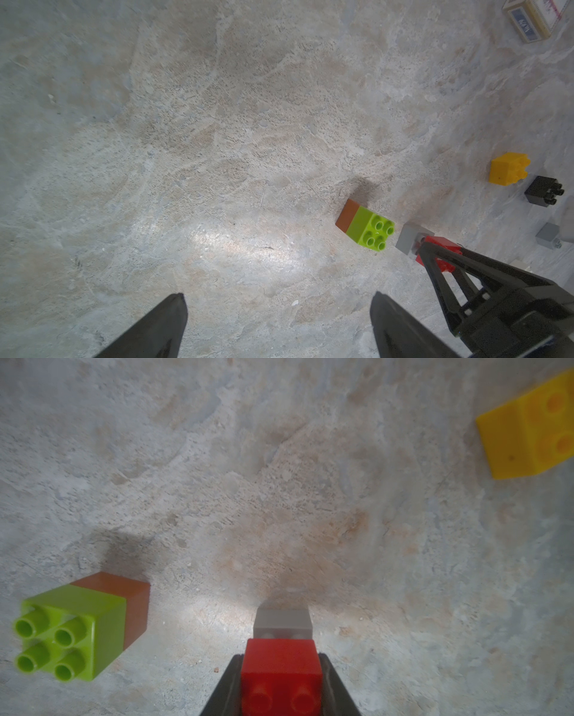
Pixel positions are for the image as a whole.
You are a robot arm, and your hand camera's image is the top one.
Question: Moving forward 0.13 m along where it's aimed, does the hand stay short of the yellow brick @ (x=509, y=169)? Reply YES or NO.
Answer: YES.

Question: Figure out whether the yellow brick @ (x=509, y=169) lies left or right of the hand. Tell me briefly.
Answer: Aligning the TCP with the yellow brick @ (x=509, y=169) requires a shift to the right.

